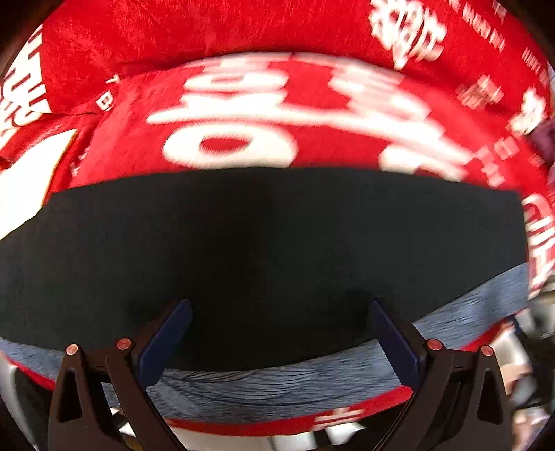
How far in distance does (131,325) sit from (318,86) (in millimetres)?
295

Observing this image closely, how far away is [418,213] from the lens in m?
0.129

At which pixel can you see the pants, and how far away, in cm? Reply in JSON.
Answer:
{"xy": [263, 249], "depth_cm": 11.7}

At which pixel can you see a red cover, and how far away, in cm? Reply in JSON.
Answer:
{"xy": [242, 114], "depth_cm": 18.4}

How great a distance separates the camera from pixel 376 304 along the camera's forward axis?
0.321 ft

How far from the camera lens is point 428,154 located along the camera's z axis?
17.5 cm

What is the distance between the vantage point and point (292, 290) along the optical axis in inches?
4.43

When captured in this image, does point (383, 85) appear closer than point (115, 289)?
No

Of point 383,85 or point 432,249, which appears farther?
point 383,85

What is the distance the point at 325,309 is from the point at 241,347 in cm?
5.0

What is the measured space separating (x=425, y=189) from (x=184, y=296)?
7.07 inches

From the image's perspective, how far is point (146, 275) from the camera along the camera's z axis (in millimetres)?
108

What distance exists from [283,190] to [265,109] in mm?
117

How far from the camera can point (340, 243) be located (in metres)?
0.121

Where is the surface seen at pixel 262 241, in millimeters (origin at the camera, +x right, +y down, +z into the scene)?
(-9, 3, 118)

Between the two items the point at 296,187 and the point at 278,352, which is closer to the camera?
the point at 278,352

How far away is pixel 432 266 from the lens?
0.121 meters

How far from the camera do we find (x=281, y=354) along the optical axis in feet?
0.337

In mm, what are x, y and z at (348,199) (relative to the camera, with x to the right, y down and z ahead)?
(43, -23, 127)
